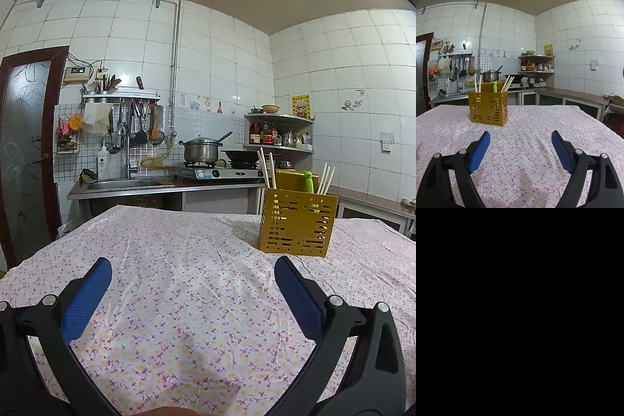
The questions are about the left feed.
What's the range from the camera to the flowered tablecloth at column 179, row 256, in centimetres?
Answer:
Estimated at 34.7 centimetres.
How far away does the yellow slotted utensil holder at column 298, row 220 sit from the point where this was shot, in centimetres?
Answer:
Roughly 36.2 centimetres.
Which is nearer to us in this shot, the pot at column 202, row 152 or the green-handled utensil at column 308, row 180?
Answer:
Closer: the green-handled utensil
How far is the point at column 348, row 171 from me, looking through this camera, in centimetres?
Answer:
That's 152.5 centimetres.
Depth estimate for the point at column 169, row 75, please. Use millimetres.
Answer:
Close to 1403 millimetres.
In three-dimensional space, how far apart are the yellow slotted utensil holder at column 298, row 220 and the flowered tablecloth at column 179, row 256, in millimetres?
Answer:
Looks like 238 millimetres.
